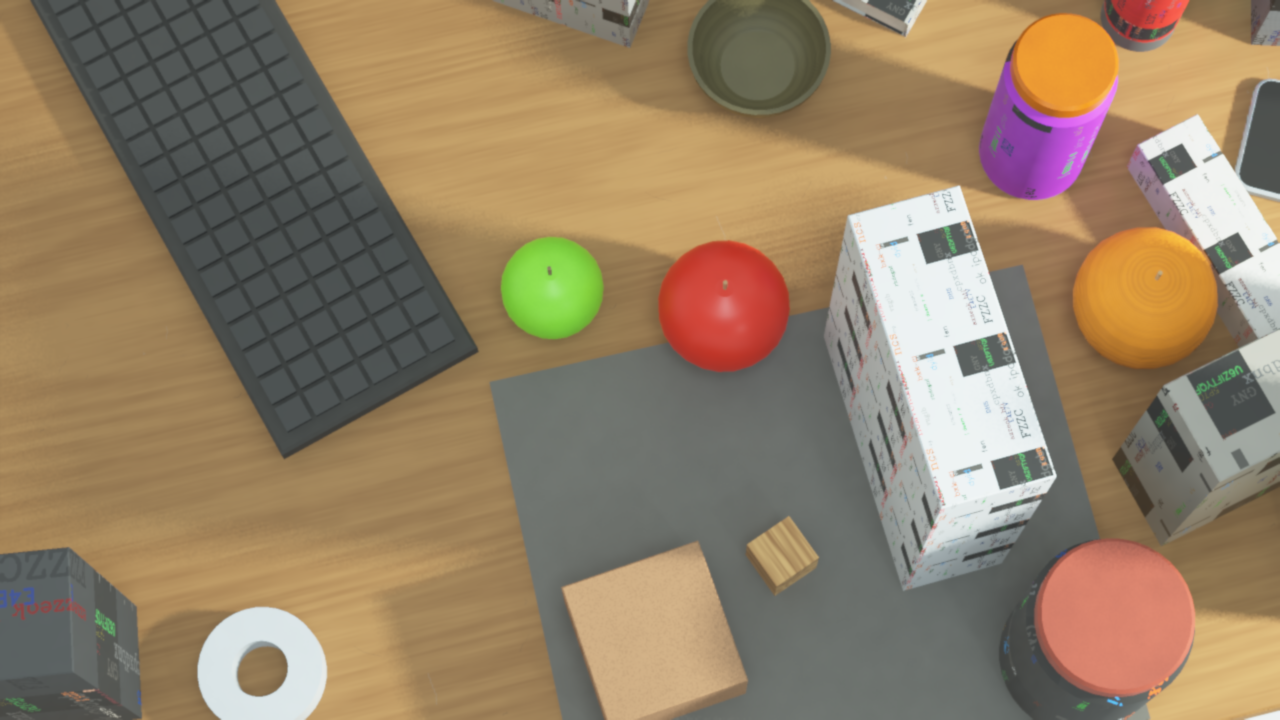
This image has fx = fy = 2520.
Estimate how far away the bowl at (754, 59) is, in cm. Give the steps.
Actual size ~ 8.5 cm
Edges: (688, 59), (829, 59)
Size in the image = 829 - 688 = 141 px
Distance = focal length * actual size / size in the image = 2520 * 8.5 / 141 = 151.9 cm
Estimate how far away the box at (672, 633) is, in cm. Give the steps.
Actual size ~ 8.1 cm
Edges: (585, 663), (724, 616)
Size in the image = sqrt((724 - 585)**2 + (663 - 616)**2) = 147 px
Distance = focal length * actual size / size in the image = 2520 * 8.1 / 147 = 138.9 cm
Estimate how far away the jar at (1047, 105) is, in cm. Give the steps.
Actual size ~ 6.1 cm
Edges: (996, 89), (1100, 123)
Size in the image = sqrt((1100 - 996)**2 + (123 - 89)**2) = 109 px
Distance = focal length * actual size / size in the image = 2520 * 6.1 / 109 = 141.0 cm
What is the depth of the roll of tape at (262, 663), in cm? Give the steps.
Actual size ~ 7.1 cm
Edges: (199, 663), (325, 663)
Size in the image = 325 - 199 = 126 px
Distance = focal length * actual size / size in the image = 2520 * 7.1 / 126 = 142.0 cm
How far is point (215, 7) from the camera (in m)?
1.532
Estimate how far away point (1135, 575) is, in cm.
130.2
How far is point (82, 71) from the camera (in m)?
1.525
